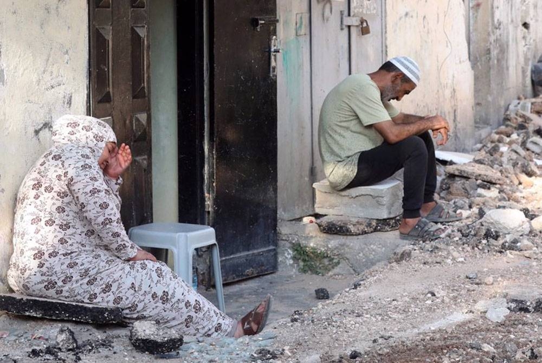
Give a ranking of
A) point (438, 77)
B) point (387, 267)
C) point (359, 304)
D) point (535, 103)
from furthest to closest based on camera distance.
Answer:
1. point (535, 103)
2. point (438, 77)
3. point (387, 267)
4. point (359, 304)

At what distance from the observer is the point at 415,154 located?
6883mm

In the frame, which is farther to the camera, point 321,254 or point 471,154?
point 471,154

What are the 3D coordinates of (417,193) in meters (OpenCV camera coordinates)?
(1.06, 0.08, 6.90)

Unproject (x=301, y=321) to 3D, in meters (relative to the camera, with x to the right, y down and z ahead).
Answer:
(0.17, 0.76, 5.20)

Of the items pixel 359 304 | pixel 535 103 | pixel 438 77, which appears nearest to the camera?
pixel 359 304

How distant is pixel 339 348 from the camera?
15.3 feet

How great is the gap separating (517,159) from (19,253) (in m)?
6.82

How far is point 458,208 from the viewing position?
789cm

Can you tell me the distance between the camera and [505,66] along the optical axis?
1289cm

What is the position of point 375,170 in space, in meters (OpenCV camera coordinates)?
(0.77, -0.08, 7.06)

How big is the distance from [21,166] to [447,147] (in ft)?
22.3

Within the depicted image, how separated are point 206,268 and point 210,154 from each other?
772 mm

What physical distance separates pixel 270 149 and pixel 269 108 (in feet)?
0.94

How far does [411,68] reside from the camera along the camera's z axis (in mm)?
7043

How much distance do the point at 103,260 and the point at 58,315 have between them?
362mm

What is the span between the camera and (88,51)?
519 cm

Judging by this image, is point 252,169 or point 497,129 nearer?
point 252,169

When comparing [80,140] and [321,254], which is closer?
[80,140]

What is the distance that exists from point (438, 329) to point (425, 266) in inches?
57.9

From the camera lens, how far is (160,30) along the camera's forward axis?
6.31 meters

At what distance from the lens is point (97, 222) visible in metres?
4.67

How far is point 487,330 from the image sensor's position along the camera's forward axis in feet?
15.7
